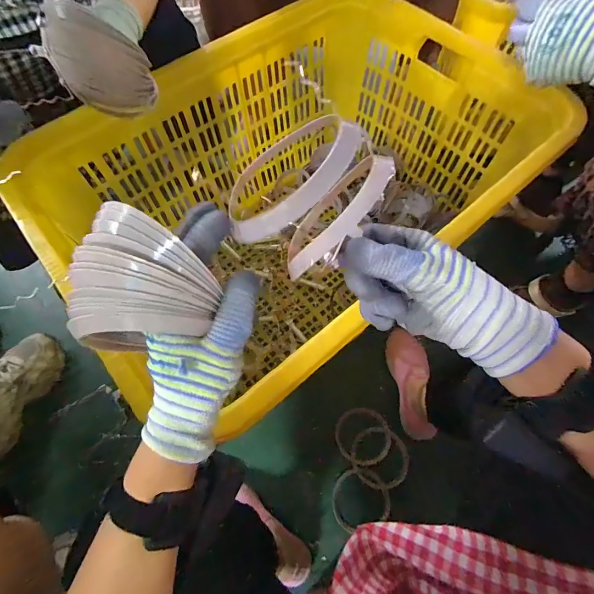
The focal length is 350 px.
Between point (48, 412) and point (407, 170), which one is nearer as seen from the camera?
point (48, 412)

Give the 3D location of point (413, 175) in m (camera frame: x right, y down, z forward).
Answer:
(0.315, -0.327, 0.953)

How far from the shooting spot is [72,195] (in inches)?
25.46

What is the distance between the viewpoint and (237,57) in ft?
2.31

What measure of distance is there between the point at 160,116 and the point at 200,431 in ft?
2.18

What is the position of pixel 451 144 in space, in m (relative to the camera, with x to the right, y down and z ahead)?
(0.358, -0.353, 0.818)

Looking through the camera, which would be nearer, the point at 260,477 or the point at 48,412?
the point at 260,477

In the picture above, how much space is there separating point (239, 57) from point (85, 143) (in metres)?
0.34

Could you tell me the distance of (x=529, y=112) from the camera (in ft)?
2.14

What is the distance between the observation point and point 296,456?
72.6 centimetres

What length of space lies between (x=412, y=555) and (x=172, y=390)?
31.5cm

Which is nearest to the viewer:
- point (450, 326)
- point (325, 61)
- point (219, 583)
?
point (450, 326)

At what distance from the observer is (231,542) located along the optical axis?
461 millimetres

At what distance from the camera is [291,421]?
0.75 m

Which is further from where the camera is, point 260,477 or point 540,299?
point 540,299

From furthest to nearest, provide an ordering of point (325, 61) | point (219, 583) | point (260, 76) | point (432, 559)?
point (325, 61)
point (260, 76)
point (219, 583)
point (432, 559)

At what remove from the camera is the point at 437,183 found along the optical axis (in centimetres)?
91.1

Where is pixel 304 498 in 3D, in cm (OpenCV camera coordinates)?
(1.5, 39.7, 69.6)

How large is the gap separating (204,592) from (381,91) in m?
1.04

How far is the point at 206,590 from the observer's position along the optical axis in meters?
0.40

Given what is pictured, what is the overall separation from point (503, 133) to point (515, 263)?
0.39 m

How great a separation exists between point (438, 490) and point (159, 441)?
25.02 inches

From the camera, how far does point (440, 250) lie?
0.851 ft
